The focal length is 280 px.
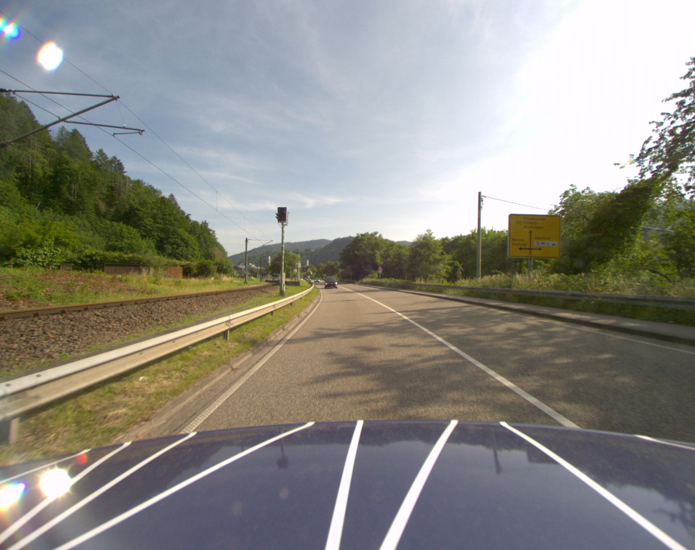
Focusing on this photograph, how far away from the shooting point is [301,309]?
48.3 feet

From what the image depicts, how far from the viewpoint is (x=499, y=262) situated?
150 feet

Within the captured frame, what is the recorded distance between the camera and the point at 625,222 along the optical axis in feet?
54.0

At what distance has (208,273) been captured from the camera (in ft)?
157

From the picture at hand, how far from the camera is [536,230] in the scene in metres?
13.9

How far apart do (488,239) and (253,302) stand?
51.1m

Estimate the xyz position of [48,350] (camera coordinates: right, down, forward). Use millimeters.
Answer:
(-5706, 1449, 5599)

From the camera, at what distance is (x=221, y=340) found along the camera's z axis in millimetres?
6403

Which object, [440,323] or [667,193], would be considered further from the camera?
[667,193]

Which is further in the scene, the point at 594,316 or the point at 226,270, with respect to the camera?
the point at 226,270

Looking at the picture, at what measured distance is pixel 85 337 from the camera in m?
6.49

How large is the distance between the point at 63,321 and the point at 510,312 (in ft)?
43.9

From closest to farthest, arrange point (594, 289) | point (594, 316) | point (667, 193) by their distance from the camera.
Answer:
point (594, 316) < point (594, 289) < point (667, 193)

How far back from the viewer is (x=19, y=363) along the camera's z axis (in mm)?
4973

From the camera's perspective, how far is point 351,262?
75.5 metres

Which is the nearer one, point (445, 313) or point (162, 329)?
point (162, 329)

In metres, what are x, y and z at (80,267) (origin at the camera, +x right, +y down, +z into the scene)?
(-35.74, -0.93, 39.30)

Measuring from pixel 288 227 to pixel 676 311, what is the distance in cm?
1970

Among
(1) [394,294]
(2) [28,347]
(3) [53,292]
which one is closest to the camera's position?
(2) [28,347]

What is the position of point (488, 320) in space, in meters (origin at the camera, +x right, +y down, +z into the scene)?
(4.72, 1.52, 8.99)

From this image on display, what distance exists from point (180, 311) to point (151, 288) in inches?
519

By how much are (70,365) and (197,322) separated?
13.8 ft

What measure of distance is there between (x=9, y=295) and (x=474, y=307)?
18.3m
